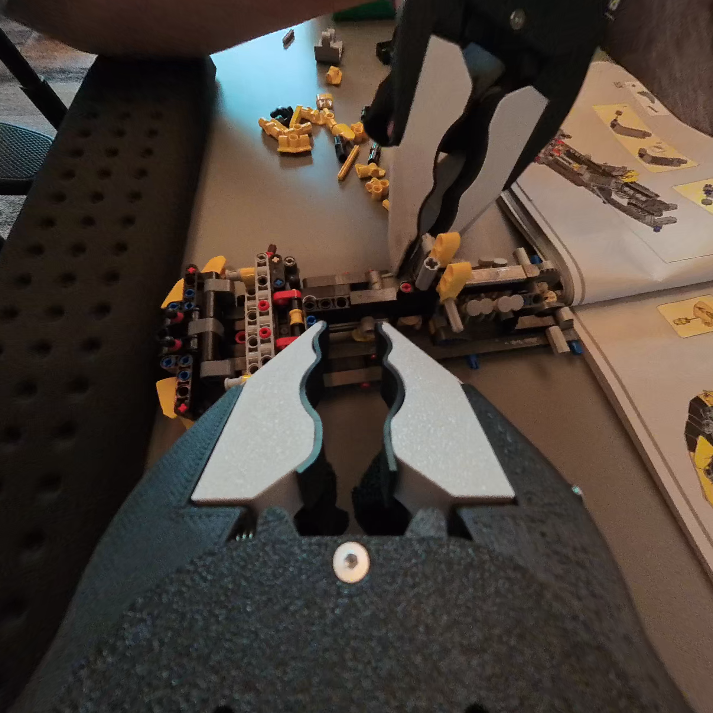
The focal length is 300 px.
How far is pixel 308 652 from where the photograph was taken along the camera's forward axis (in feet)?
0.133

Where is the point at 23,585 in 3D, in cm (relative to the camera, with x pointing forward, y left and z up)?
(11.6, 12.9, -8.9)

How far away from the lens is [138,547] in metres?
0.055

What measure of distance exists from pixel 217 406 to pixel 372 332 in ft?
0.316

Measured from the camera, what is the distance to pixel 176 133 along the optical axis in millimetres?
222

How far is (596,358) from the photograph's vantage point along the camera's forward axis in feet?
0.582

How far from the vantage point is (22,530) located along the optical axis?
0.122 m

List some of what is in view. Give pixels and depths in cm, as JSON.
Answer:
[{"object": "instruction booklet", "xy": [625, 216], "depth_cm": 21.2}, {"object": "lego model", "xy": [366, 312], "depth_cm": 16.1}]

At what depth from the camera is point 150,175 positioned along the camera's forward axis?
20.3 centimetres

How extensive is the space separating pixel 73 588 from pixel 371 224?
24.8 centimetres

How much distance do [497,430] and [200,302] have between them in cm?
15.3

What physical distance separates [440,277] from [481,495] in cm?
10.3

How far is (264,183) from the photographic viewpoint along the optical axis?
0.767 ft

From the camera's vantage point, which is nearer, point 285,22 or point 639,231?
point 639,231

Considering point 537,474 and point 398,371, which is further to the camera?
point 398,371

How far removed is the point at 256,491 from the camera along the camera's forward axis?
0.211 ft

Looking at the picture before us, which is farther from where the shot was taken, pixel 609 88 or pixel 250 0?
pixel 609 88

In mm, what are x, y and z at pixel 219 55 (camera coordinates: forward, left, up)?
(303, 139, 305)
